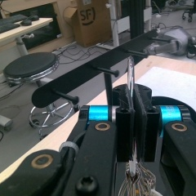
In terms of distance from the camera, by what margin does the black rack at pixel (104,71) exceed the spot at (92,145)? Measure in metres. 0.17 m
What's the camera's distance to the spot at (179,16)? Measure in metres. 3.03 m
What's the spatial distance between the spot at (63,96) and the black rack at pixel (104,71)? Measure in metres. 0.07 m
Estimate depth: the spot at (82,100). Measure in metres. 1.56 m
